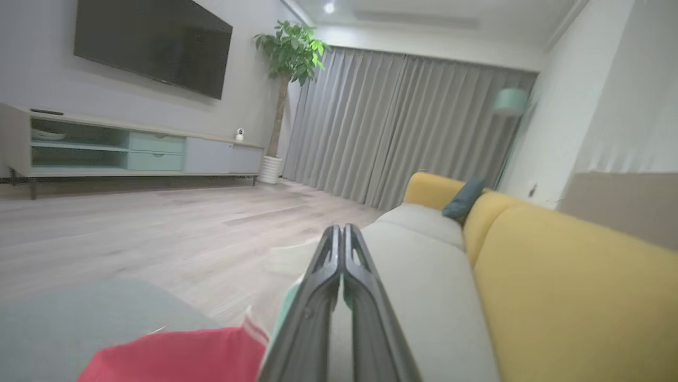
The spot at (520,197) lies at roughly 209.4 cm from the camera.
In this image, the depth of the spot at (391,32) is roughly 343.8 cm.
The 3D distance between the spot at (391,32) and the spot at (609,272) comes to 392.5 cm.
